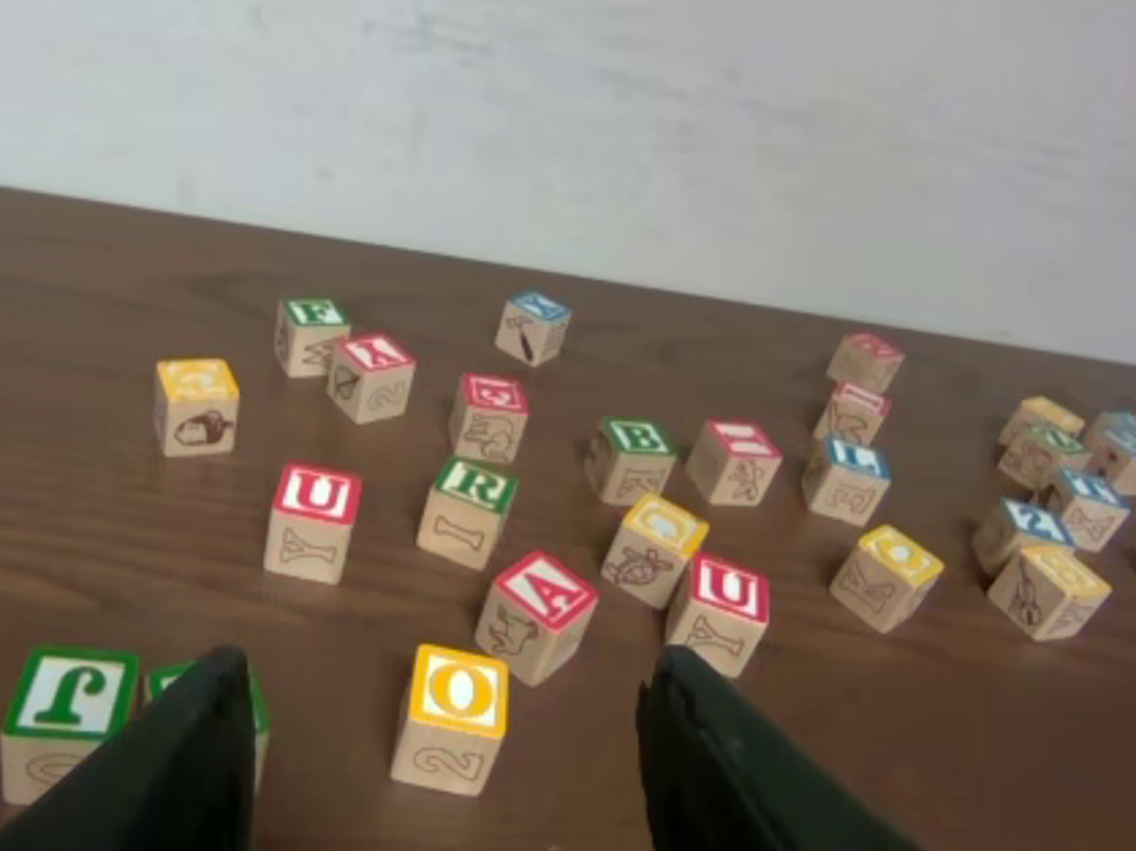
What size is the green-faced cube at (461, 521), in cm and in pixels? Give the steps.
Real span ≈ 3.8 cm
Endpoints: (450, 558), (480, 467)
Span in the image = √((480 − 450)² + (558 − 467)²) = 96 px
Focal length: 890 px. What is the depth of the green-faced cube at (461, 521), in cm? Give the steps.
Depth = focal length × real span ÷ span in the image = 890 × 3.8 ÷ 96 = 35.2 cm
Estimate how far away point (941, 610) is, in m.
0.404
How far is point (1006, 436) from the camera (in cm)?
54.6
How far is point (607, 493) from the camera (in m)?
0.416
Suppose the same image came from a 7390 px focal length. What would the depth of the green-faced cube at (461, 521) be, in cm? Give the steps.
Depth = focal length × real span ÷ span in the image = 7390 × 3.8 ÷ 96 = 292.5 cm
